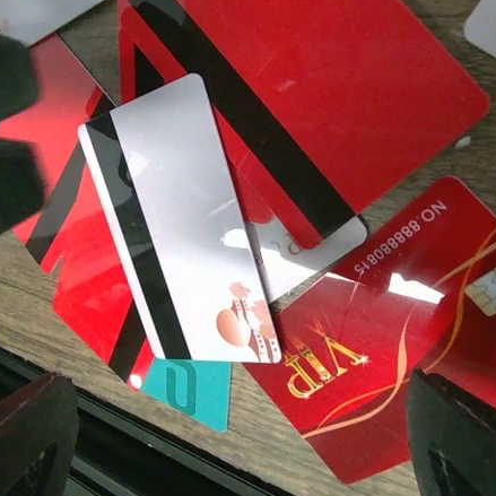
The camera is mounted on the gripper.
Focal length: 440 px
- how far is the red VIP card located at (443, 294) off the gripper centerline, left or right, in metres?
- Right by 0.047 metres.
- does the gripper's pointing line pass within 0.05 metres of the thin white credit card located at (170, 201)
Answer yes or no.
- Yes.
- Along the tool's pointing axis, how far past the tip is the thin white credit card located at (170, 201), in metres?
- 0.057 metres.
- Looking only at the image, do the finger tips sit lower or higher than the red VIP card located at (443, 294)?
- Lower.
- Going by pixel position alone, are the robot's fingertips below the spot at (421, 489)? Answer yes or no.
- No.
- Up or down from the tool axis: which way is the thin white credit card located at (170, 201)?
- Up.
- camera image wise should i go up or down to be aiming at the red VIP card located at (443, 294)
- Up.
